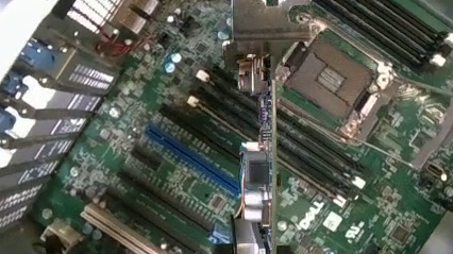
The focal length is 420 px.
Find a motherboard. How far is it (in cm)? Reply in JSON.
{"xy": [386, 134], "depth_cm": 33.9}
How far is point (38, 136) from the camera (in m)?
0.26
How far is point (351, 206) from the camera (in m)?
0.34
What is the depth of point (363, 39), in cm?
33.7
